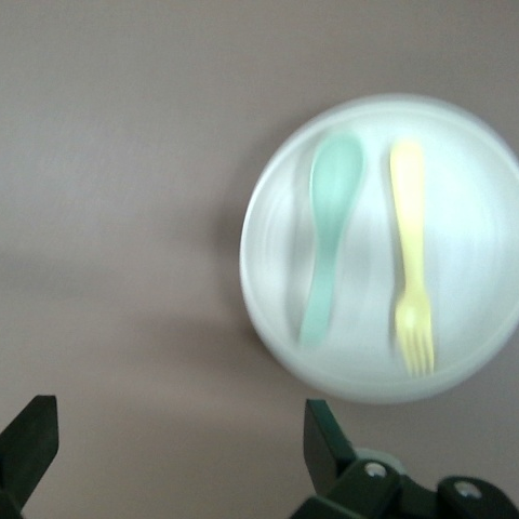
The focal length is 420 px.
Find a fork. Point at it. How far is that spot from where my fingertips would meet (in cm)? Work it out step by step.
Where the fingertips would meet: pixel (181, 422), depth ≈ 16.4 cm
Fork: pixel (412, 313), depth ≈ 30.3 cm
Forward = object depth - fingertip depth = 30.3 - 16.4 = 13.9 cm
Right of the fingertips ≈ 15.9 cm
Down from the fingertips ≈ -2.7 cm
Straight-line distance = √(forward² + right² + down²) = √(13.9² + 15.9² + (-2.7)²) = 21.3 cm
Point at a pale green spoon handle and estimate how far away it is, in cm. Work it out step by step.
Location: (340, 161)
Opposite edges: (299, 335), (345, 134)
Size in the image = √((345 - 299)² + (335 - 134)²) = 206 px
True size ≈ 14.7 cm
Depth = focal length × true size / size in the image = 420 × 14.7 / 206 = 30.0 cm
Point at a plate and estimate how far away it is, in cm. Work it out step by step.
Location: (481, 222)
Opposite edges: (389, 95), (389, 402)
Size in the image = 402 - 95 = 307 px
True size ≈ 22.5 cm
Depth = focal length × true size / size in the image = 420 × 22.5 / 307 = 30.8 cm
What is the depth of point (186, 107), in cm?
29.6
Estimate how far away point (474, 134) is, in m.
0.290
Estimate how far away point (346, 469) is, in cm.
11.2
